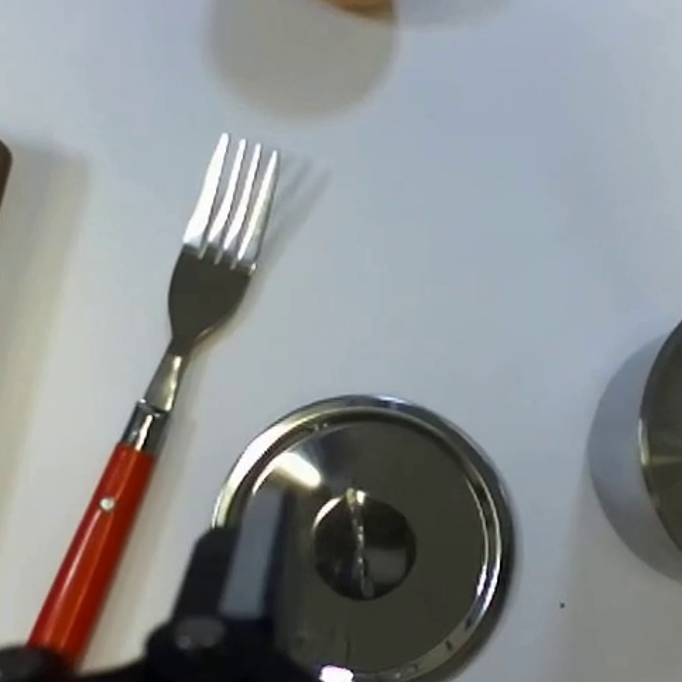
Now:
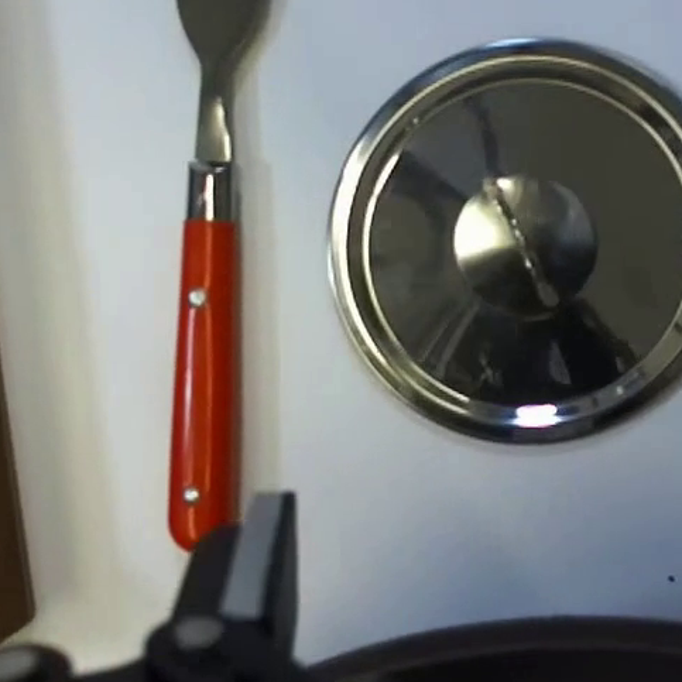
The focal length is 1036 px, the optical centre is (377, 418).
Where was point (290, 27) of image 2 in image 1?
[247, 335]
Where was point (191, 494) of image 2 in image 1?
hidden
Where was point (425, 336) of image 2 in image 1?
hidden
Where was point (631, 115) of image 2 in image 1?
[464, 482]
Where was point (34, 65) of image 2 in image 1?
[44, 289]
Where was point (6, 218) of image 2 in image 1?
out of view
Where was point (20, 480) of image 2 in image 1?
out of view
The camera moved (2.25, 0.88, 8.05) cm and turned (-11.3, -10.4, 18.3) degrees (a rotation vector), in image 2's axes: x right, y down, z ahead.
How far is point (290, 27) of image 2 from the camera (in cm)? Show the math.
Same point in image 1: (247, 335)
Lens distortion: small
Corrected for the turn = (247, 335) rotated by (11.3, 10.4, -18.3) degrees = (379, 145)
Shift in y = 145 - 27 = 118 px
Pixels from centre = 145 - 418 = -273 px
Depth = (focal length * move down - pixels from centre * move ahead) / shift = (1036 * 0.88 - (-273) * 8.05) / 118 = (911.68 - (-2197.65)) / 118 = 3109.33 / 118 = 26.4 cm
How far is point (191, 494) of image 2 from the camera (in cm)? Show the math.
Same point in image 1: hidden, so can't triangulate
Depth by eye ~ 26.8 cm
